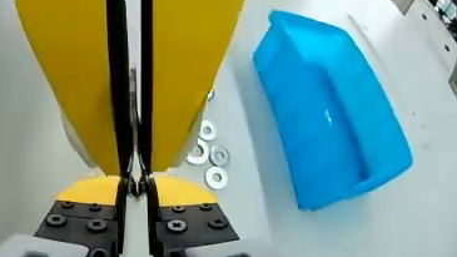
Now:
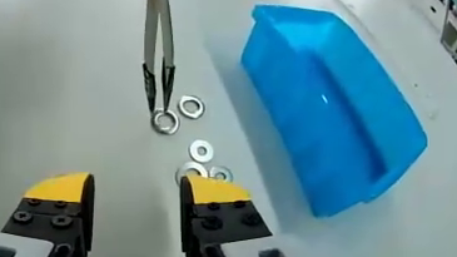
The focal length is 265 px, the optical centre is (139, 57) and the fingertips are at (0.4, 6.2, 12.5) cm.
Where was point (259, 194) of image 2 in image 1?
[251, 182]
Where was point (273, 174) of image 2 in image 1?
[267, 164]
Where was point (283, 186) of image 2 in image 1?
[275, 175]
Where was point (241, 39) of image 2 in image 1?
[255, 39]
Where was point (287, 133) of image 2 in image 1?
[285, 129]
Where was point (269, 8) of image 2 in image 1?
[285, 14]
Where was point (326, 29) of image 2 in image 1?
[335, 43]
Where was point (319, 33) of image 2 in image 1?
[328, 46]
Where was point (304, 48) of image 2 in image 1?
[313, 58]
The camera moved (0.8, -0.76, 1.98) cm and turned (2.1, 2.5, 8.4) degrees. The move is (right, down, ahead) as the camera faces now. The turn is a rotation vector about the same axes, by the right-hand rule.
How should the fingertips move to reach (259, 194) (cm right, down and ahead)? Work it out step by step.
Match in image 1: (251, 182)
Lens distortion: too large to triangulate
Depth by eye ≈ 13.6 cm
Right of the camera ≈ 7.5 cm
Down from the camera ≈ 8.5 cm
From the fingertips = (right, down, depth) − fingertips = (7.5, 8.5, 13.6) − (0.4, 6.2, 12.5) = (7.1, 2.3, 1.1) cm
Between the fingers? no
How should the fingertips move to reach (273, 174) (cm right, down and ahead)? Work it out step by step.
Match in image 1: (267, 164)
Lens distortion: too large to triangulate
Depth by eye ≈ 14.6 cm
Right of the camera ≈ 8.8 cm
Down from the camera ≈ 7.8 cm
From the fingertips = (right, down, depth) − fingertips = (8.8, 7.8, 14.6) − (0.4, 6.2, 12.5) = (8.4, 1.6, 2.1) cm
Between the fingers? no
